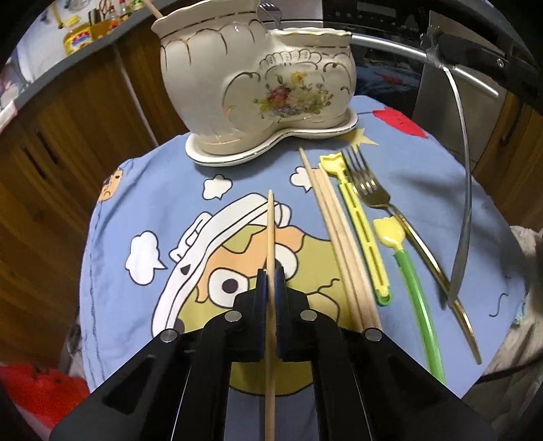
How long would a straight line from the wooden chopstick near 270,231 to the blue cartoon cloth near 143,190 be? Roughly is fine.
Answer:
141 millimeters
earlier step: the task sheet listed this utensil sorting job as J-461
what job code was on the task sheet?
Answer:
J-461
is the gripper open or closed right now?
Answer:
closed, or very nearly
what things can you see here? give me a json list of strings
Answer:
["cream ceramic holder with flowers", "blue cartoon cloth", "wooden chopsticks", "fork", "yellow utensil", "green-handled utensil", "oven door handle", "wooden cabinets", "black gripper fingers"]
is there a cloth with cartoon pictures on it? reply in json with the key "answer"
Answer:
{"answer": "yes"}
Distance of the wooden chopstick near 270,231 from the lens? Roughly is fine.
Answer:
149 millimeters
